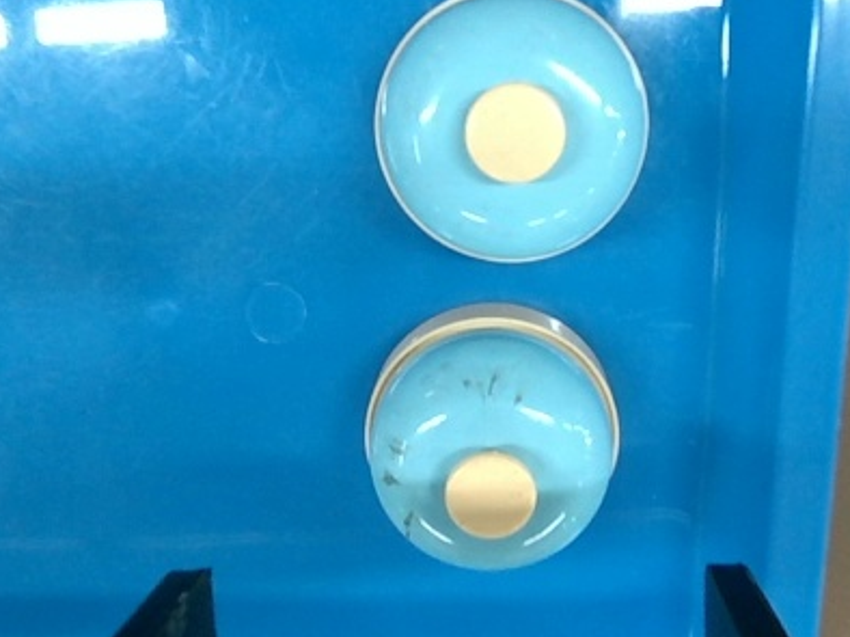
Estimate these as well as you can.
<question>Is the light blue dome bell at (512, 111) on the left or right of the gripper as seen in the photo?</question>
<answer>Right.</answer>
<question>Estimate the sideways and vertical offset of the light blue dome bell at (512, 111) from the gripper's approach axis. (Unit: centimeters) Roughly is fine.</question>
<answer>1 cm right; 9 cm up.</answer>
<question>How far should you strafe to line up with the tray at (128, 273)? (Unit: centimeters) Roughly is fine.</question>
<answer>9 cm left.</answer>
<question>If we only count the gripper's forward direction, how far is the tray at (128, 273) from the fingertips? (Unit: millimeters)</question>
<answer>About 57 mm.</answer>
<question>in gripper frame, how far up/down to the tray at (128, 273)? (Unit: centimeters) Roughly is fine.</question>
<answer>5 cm up.</answer>
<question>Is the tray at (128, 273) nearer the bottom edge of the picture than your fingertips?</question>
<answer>No.</answer>
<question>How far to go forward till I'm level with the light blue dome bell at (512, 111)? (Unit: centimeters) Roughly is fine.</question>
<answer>About 1 cm.</answer>
